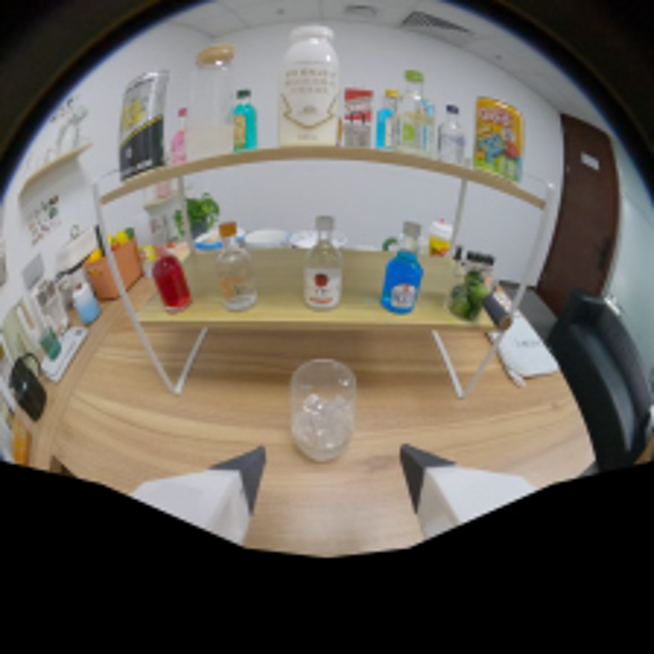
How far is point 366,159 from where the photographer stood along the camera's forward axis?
0.16 meters

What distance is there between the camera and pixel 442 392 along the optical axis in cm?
38.4

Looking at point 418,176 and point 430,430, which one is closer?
point 430,430

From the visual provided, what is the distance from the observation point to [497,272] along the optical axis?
7.257ft

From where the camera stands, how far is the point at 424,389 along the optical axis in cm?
38.9

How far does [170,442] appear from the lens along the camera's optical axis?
0.969 ft

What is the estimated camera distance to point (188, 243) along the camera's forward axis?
39.3cm

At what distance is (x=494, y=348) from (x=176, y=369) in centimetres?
51.3

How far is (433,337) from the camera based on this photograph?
0.49 m

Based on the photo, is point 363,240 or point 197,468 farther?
point 363,240

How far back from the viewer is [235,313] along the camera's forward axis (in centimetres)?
27.1

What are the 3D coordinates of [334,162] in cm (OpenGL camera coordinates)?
(5.4, 126.0, -162.8)

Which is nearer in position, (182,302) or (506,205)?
(182,302)

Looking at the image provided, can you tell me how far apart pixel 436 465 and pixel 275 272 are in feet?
1.02

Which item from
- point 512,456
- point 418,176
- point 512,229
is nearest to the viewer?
point 512,456

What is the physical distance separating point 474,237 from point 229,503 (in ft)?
8.37

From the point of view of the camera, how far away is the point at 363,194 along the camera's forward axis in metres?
1.80

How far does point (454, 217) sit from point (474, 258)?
1576 mm

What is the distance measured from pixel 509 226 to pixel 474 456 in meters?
2.52

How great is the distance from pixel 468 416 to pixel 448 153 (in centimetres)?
38.7

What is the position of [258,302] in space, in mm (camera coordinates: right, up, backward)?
(-80, 31, -290)

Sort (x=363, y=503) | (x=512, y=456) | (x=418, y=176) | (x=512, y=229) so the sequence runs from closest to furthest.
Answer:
(x=363, y=503) < (x=512, y=456) < (x=418, y=176) < (x=512, y=229)

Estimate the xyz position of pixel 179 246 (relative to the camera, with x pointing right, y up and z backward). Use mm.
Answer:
(-438, 244, -638)
